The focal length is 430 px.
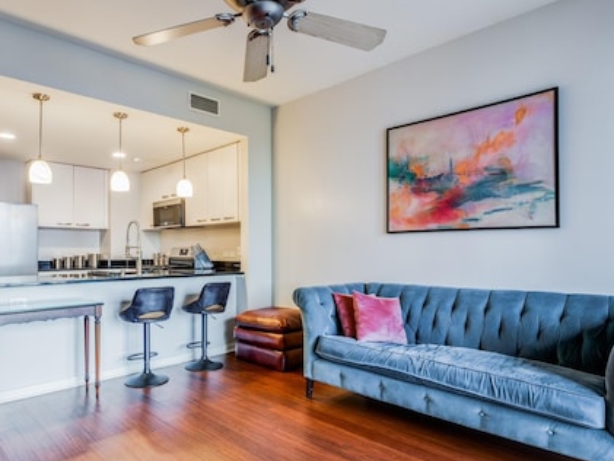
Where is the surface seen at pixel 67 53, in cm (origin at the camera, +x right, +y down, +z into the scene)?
(-188, -139, 318)

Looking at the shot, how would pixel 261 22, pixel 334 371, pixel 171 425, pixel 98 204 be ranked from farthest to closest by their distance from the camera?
pixel 98 204
pixel 334 371
pixel 171 425
pixel 261 22

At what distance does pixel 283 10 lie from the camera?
7.22 ft

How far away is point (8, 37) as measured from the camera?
2.86 metres

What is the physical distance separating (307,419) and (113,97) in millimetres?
3005

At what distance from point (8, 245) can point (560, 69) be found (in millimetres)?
5727

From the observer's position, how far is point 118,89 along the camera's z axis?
353 cm

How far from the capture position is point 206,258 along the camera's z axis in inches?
212

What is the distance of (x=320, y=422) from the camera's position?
2.90m

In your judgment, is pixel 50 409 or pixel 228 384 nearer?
pixel 50 409

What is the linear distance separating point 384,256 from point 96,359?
2.70 m

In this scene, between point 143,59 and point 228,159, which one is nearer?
point 143,59

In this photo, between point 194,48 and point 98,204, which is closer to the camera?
point 194,48

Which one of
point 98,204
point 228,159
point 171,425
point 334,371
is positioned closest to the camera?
point 171,425

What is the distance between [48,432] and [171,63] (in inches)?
121

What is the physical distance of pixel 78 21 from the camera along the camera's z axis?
2.92 metres

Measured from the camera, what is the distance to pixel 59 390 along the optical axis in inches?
127

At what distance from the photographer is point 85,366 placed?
132 inches

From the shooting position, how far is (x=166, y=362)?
404 centimetres

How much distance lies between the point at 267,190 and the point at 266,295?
1.23 m

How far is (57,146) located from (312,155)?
311 cm

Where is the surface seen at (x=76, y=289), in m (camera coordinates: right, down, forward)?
(-2.01, 0.51, 3.44)

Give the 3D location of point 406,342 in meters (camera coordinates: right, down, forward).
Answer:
(0.73, 0.86, 3.34)
